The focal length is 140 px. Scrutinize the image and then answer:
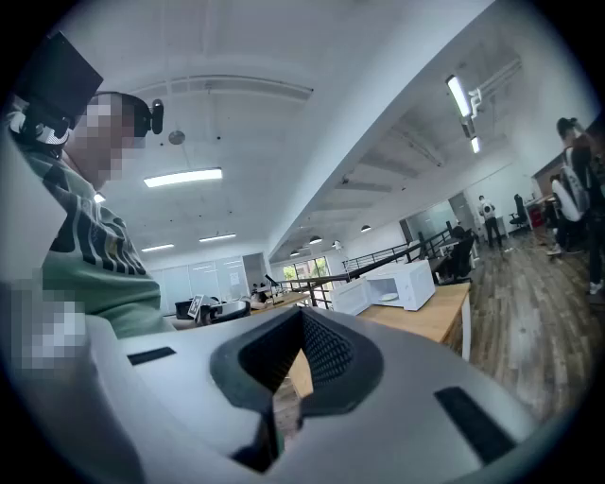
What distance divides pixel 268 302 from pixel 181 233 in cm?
536.3

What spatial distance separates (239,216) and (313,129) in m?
4.348

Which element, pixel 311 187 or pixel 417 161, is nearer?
pixel 311 187

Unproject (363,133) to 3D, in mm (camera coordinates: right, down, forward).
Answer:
(517, -914, 1012)

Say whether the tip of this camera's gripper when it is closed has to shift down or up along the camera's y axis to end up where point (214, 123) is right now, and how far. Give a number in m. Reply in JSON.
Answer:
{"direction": "up", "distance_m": 1.915}

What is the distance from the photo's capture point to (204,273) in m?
4.868

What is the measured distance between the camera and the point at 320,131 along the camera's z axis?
1539mm

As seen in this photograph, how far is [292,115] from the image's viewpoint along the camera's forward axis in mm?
1969

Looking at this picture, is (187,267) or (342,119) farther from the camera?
(187,267)

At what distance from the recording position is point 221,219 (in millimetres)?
5001

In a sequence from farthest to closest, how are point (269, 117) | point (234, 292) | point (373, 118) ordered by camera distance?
point (234, 292) > point (269, 117) > point (373, 118)

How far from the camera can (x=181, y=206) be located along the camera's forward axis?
3.448 meters

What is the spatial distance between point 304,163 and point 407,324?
2250mm

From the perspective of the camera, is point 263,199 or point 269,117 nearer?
point 269,117

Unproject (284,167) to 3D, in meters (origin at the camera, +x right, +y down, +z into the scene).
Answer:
(-0.403, -1.510, 2.794)

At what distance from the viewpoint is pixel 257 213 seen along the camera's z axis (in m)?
5.289

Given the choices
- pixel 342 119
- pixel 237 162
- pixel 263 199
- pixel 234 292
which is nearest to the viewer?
pixel 342 119

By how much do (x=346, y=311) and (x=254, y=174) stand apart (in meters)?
3.459

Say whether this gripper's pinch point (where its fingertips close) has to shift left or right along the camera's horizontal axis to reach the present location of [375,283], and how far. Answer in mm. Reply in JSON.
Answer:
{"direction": "right", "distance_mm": 624}

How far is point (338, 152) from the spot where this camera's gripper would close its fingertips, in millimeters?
1614

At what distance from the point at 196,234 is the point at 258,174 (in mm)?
4148

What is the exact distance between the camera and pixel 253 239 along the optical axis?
5.779 metres

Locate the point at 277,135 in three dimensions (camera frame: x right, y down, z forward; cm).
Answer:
(-48.5, -195.7, 231.5)

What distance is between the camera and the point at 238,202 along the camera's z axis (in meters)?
4.216

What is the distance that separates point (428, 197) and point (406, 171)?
4.719 feet

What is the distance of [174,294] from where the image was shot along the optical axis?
421.3 centimetres

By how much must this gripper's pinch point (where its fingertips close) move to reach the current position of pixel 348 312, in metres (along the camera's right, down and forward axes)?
(0.330, 0.468, 0.831)
